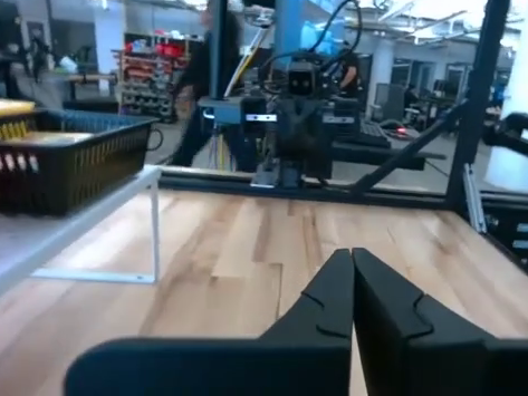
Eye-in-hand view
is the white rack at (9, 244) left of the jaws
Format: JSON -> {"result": true}
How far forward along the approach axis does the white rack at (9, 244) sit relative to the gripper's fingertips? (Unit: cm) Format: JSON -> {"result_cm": 8.7}
